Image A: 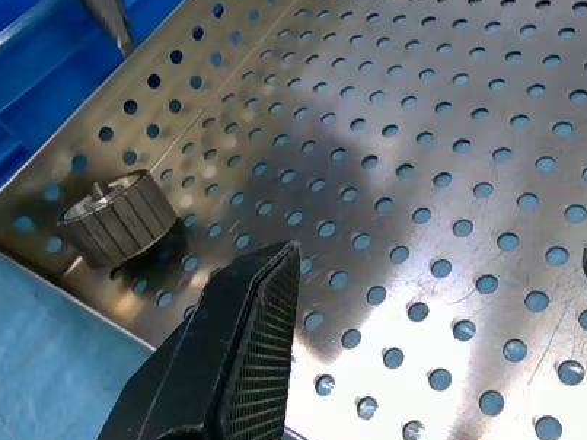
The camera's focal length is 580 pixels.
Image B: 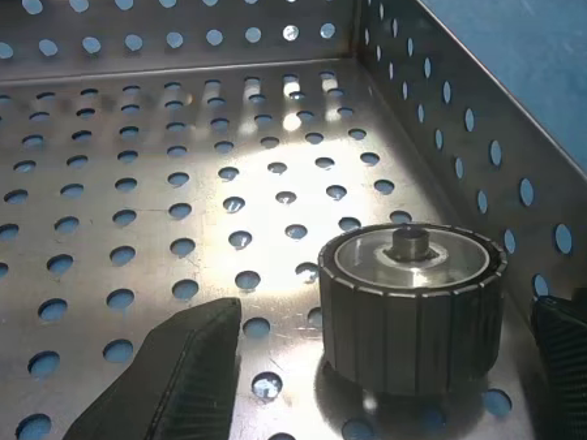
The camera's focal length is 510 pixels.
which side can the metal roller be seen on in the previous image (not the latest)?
left

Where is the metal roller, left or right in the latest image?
right

